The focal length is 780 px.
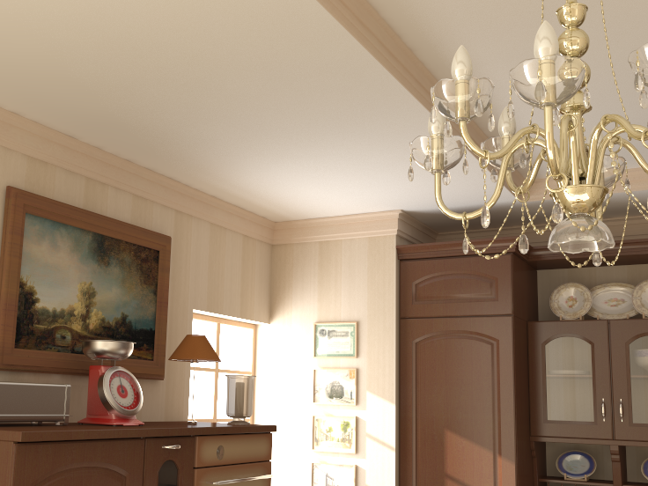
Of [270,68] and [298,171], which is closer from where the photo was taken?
[270,68]

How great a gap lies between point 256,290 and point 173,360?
1068 millimetres

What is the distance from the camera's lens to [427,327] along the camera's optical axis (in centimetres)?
416

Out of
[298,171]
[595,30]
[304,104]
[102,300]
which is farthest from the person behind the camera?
[298,171]

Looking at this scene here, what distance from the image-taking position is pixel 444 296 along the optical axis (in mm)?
4162

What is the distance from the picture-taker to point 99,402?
2.90 metres

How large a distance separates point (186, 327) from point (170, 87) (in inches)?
59.8

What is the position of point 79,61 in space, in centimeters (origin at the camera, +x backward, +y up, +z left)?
(-244, 58, 77)

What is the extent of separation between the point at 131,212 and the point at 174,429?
1103 millimetres

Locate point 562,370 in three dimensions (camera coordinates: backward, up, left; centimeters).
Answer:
(-412, -66, -123)

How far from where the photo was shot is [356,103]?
2781mm

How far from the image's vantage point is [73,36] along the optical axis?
7.47 ft

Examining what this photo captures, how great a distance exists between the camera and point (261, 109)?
284cm

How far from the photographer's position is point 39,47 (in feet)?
7.69

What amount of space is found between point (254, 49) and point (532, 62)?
1.43 metres

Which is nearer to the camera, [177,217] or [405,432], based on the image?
[177,217]

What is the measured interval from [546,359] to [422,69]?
206 cm

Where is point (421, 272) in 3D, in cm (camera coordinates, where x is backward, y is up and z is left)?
(-424, -16, -52)

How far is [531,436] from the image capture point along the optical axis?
412 centimetres

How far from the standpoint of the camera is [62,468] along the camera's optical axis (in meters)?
2.39

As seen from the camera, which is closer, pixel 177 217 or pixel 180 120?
pixel 180 120

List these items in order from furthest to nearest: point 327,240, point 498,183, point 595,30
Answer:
point 327,240 > point 595,30 > point 498,183

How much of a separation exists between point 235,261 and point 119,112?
154cm
